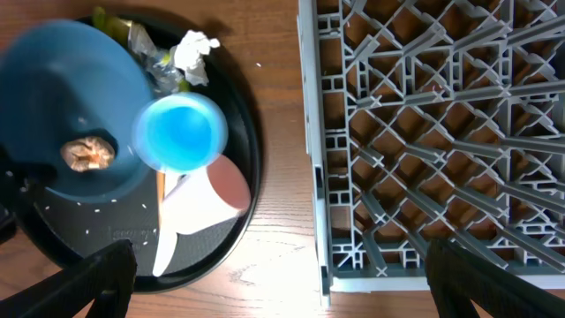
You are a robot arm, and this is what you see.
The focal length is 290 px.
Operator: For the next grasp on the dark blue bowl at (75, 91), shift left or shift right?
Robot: Left.
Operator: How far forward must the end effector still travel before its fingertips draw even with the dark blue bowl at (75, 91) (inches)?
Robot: Roughly 11.8 inches.
